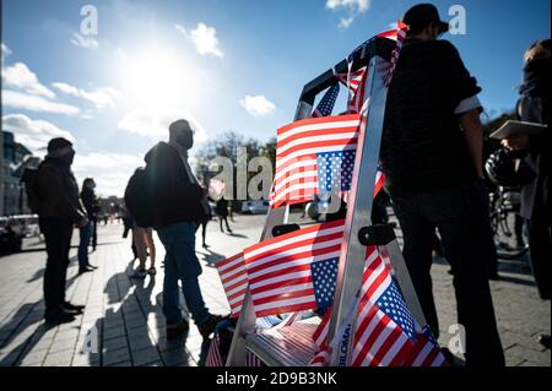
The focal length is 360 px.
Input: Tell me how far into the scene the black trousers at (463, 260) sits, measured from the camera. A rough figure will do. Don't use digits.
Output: One hundred fifty-three centimetres.
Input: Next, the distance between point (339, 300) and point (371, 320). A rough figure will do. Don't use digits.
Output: Seventeen centimetres.
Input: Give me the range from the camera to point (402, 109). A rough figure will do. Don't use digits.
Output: One hundred sixty-five centimetres.
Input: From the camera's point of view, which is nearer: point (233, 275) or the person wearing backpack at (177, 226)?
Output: Point (233, 275).
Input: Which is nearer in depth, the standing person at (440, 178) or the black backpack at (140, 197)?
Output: The standing person.
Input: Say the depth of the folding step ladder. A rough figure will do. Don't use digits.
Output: One hundred centimetres.
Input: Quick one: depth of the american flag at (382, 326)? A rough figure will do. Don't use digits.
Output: One hundred four centimetres.
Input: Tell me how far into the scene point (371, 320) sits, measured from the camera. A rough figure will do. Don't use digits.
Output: One hundred five centimetres.
